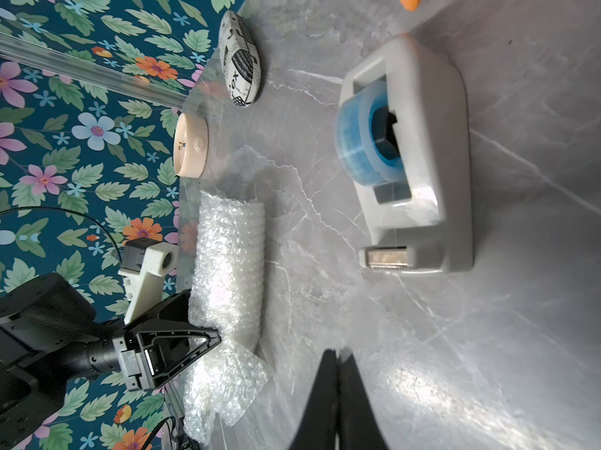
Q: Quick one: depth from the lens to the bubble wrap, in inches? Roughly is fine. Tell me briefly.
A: Around 11 inches.
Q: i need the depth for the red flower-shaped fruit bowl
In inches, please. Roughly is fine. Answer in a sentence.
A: I can't find the red flower-shaped fruit bowl in this picture.
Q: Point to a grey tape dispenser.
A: (408, 162)
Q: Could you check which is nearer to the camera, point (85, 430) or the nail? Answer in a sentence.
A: I can't spot any nail.
